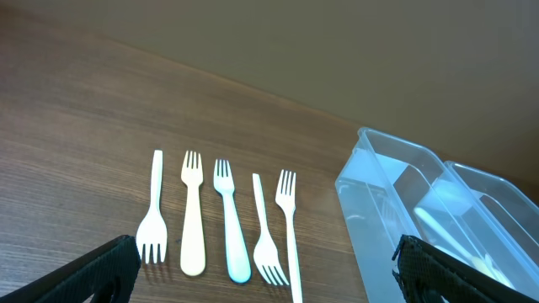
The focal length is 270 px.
Q1. left or right for the white plastic fork @ (x=285, y=196)
A1. Right

Q2. Say the move that gets the fingers lined up with the white utensil handle @ (x=238, y=265). [millimeters]
A2. Left: 30 millimetres / down: 139 millimetres

Q3. Estimate how much forward motion is left before the fingertips draw level with the white plastic fork @ (x=285, y=196). [millimeters]
A3. 227 millimetres

Q4. In the direction the gripper is pointing, how far off is the white utensil handle @ (x=238, y=265), in millimeters?
A4. 115 millimetres

